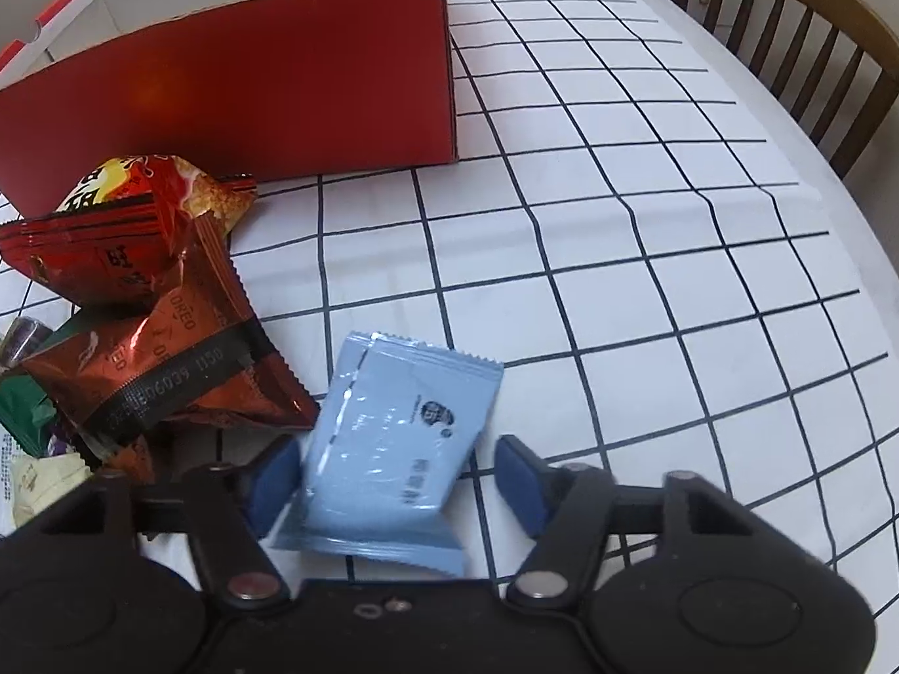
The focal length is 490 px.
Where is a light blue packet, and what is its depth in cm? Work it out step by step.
Pixel: (404, 412)
Endpoints: (368, 557), (411, 340)
Size in pixels = √((411 - 368)² + (557 - 340)²) = 221 px
Real size ≈ 6.2 cm
Distance from the camera = focal length · real size / size in pixels = 490 · 6.2 / 221 = 13.7 cm
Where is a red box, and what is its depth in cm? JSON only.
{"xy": [309, 54], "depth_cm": 17.2}
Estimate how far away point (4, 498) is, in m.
0.158
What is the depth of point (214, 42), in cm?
16.0
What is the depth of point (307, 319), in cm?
20.3
